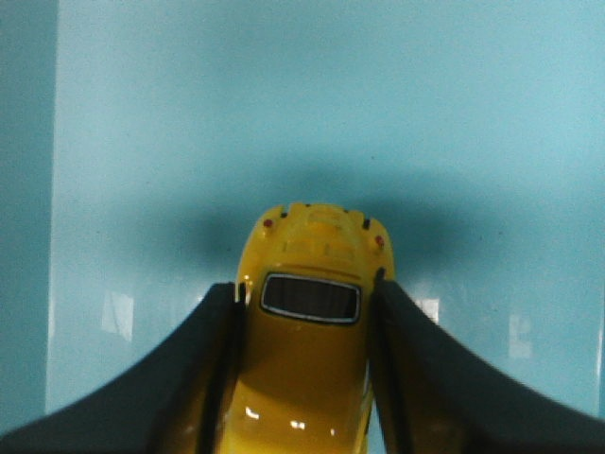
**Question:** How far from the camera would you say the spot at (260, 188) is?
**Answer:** Somewhere near 19.0 centimetres.

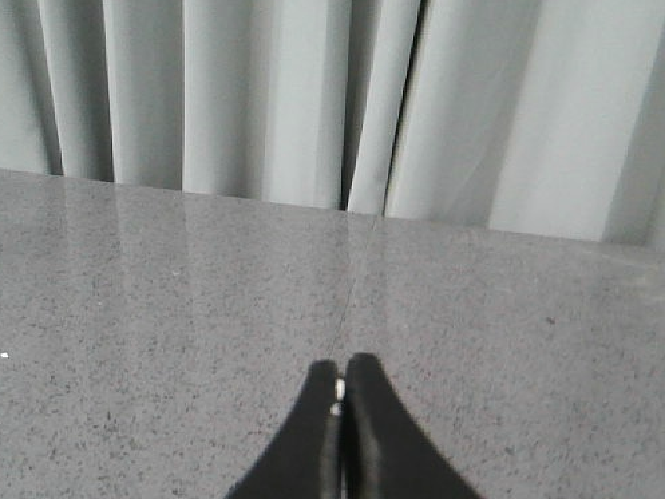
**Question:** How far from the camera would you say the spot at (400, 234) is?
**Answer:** Somewhere near 69.1 centimetres.

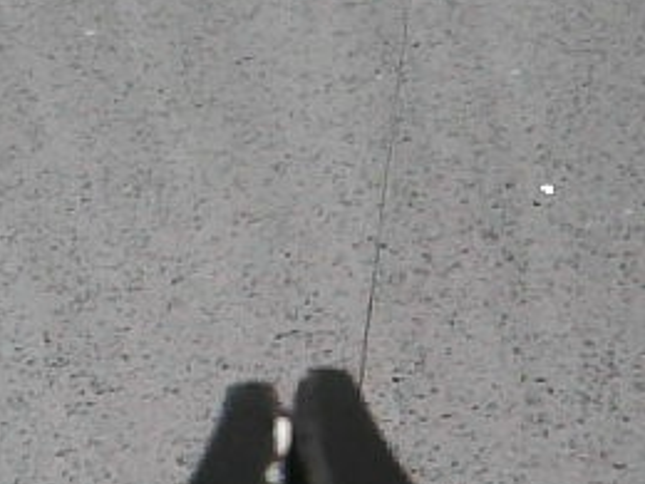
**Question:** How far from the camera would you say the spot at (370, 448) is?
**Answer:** Somewhere near 9.9 centimetres.

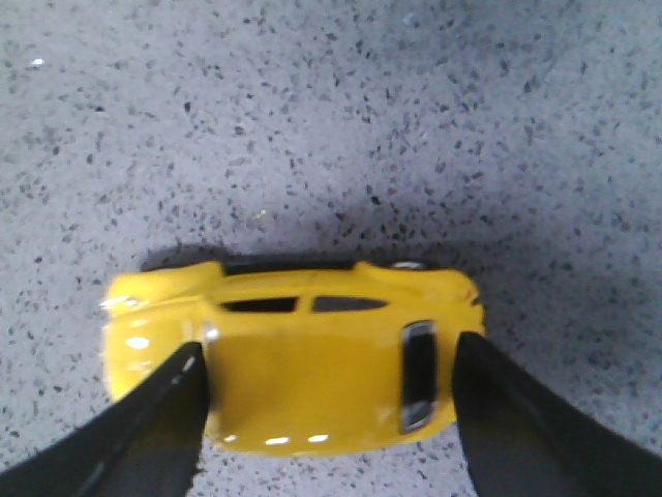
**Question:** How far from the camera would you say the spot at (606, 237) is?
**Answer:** Somewhere near 14.6 centimetres.

